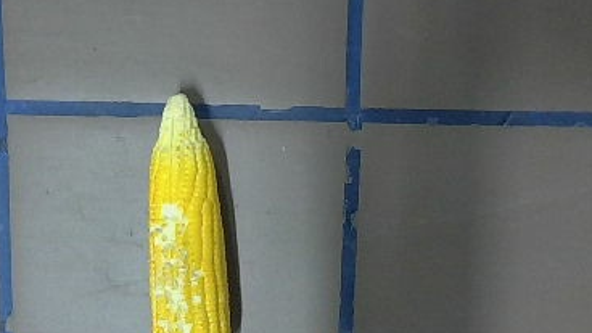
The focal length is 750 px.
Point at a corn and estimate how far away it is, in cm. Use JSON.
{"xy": [185, 216], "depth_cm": 47.0}
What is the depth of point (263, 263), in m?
0.518
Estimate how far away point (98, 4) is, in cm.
49.0
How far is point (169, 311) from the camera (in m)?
0.477
